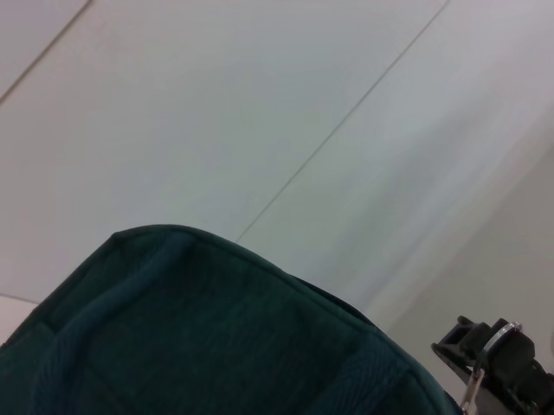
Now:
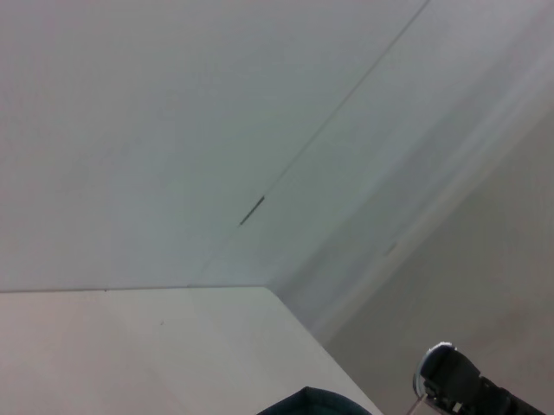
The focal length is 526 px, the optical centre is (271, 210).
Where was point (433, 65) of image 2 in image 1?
[370, 155]
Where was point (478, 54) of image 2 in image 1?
[408, 151]
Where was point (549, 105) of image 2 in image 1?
[486, 212]
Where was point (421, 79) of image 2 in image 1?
[362, 166]
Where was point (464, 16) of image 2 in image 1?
[391, 118]
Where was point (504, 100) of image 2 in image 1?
[440, 199]
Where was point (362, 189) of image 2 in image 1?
[318, 262]
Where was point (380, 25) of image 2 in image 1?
[323, 115]
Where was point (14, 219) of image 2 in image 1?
[37, 229]
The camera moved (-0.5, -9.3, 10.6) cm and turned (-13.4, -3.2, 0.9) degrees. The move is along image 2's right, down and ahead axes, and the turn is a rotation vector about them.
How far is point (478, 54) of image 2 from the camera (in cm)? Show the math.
Same point in image 1: (408, 151)
Lens distortion: small
Corrected for the turn = (408, 151) rotated by (13.4, 3.2, -0.9) degrees = (447, 16)
Parallax in y = 16 − 54 = -38 px
Pixels from centre = 16 − 210 = -194 px
Depth = (focal length × move down − pixels from centre × move ahead) ÷ parallax = (526 × (-9.3) − (-194) × 10.6) ÷ (-38) = (-4891.8 − (-2056.4)) ÷ (-38) = -2835.4 ÷ (-38) = 74.6 cm
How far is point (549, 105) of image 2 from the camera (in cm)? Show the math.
Same point in image 1: (486, 212)
Lens distortion: small
Corrected for the turn = (486, 212) rotated by (13.4, 3.2, -0.9) degrees = (527, 81)
Parallax in y = 81 − 105 = -24 px
Pixels from centre = 81 − 210 = -129 px
Depth = (focal length × move down − pixels from centre × move ahead) ÷ parallax = (526 × (-9.3) − (-129) × 10.6) ÷ (-24) = (-4891.8 − (-1367.4)) ÷ (-24) = -3524.4 ÷ (-24) = 146.8 cm
